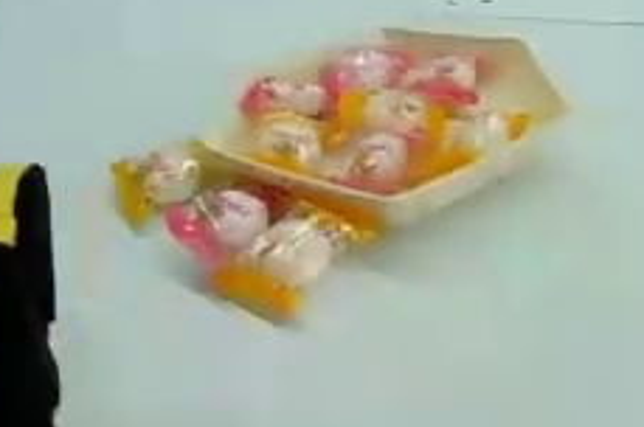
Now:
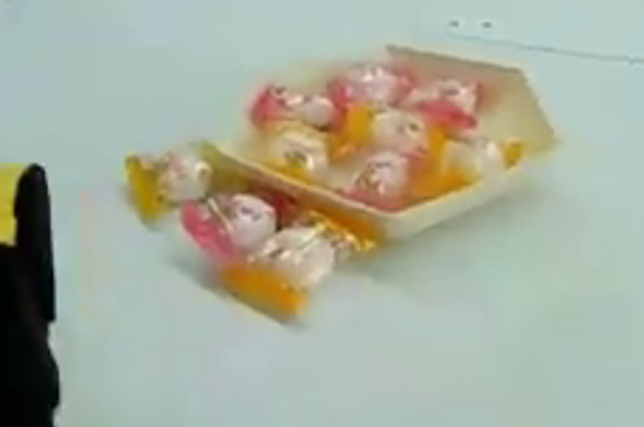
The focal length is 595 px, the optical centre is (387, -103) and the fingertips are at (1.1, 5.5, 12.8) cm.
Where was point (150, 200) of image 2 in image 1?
[137, 204]
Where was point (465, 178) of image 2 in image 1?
[466, 155]
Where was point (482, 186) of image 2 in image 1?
[484, 163]
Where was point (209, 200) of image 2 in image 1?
[196, 199]
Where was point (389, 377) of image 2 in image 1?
[395, 375]
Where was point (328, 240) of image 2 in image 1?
[323, 231]
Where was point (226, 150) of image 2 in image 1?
[214, 145]
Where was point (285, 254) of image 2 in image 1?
[276, 250]
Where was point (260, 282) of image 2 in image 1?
[251, 282]
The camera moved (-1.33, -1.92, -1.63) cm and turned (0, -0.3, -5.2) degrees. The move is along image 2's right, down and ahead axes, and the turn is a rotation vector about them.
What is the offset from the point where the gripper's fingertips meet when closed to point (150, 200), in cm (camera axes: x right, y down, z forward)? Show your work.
Same point in image 1: (137, 204)
Lens distortion: too large to triangulate
Estimated depth ≈ 28.3 cm
Right of the camera ≈ -13.3 cm
Down from the camera ≈ 17.1 cm
From the fingertips = (right, down, depth) − fingertips = (-13.3, 17.1, 28.3) − (1.1, 5.5, 12.8) = (-14.4, 11.6, 15.5) cm
If I closed now, would that point be between the fingertips? no
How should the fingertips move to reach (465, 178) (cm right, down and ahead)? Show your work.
Same point in image 1: (466, 155)
Lens distortion: too large to triangulate
Estimated depth ≈ 28.2 cm
Right of the camera ≈ 4.1 cm
Down from the camera ≈ 14.6 cm
From the fingertips = (right, down, depth) − fingertips = (4.1, 14.6, 28.2) − (1.1, 5.5, 12.8) = (3.0, 9.1, 15.4) cm
If I closed now, would that point be between the fingertips? no
